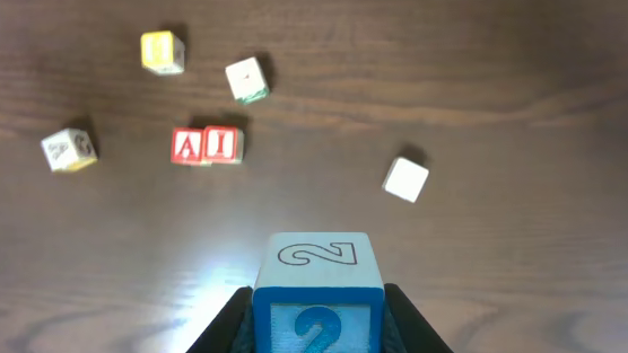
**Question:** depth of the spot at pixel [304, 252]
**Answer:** 9.7 cm.

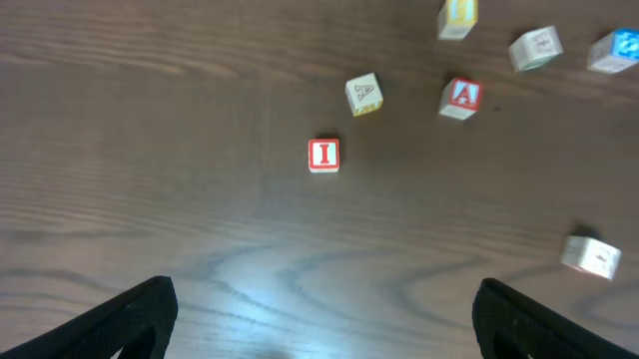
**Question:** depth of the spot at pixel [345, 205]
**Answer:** 34.7 cm.

